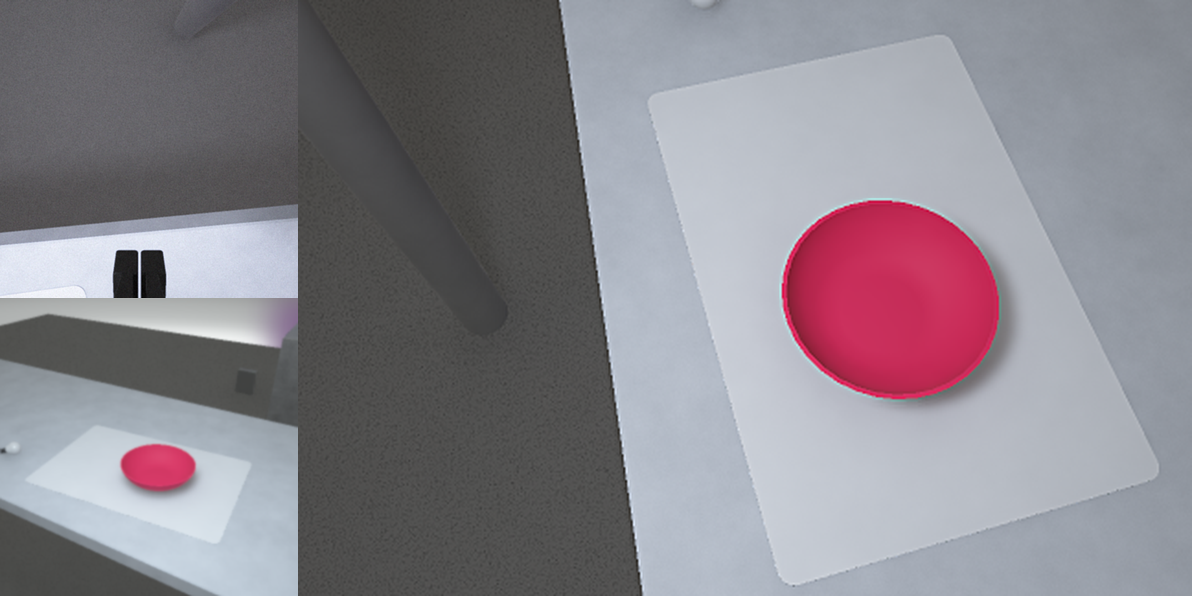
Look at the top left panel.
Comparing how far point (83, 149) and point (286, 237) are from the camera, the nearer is point (286, 237).
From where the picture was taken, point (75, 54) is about 105.5 cm away.
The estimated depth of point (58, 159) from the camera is 118.4 cm.
